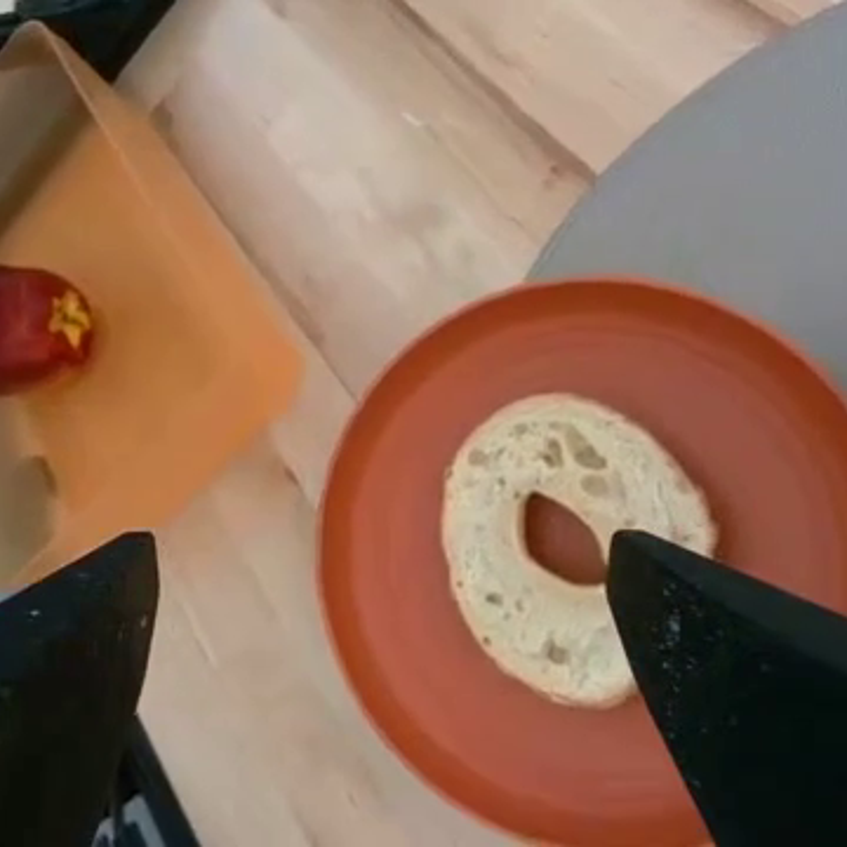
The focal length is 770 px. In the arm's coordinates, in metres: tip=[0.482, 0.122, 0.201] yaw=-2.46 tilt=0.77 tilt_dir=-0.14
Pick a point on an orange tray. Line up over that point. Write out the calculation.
Orange tray: at (125, 307)
Where the gripper would land: (657, 560)
Offset right in the picture ≈ -0.269 m
Offset up in the picture ≈ 0.143 m
Picture right, in the arm's axes = (cos(yaw), sin(yaw)) = (cos(-2.46), sin(-2.46)) = (-0.777, -0.630)
Picture up, in the arm's axes = (-sin(yaw), cos(yaw)) = (0.630, -0.777)
Move = offset right × picture right + offset up × picture up = -0.269 × (-0.777, -0.630) + 0.143 × (0.630, -0.777) = (0.299, 0.058) m
Target = tip + move = (0.482, 0.122) + (0.299, 0.058) = (0.781, 0.180) m
Distance to move = √(0.299² + 0.058²) = 0.305 m
Lined up before moving (within 0.02 m)? 0.305 ≥ 0.02, so no
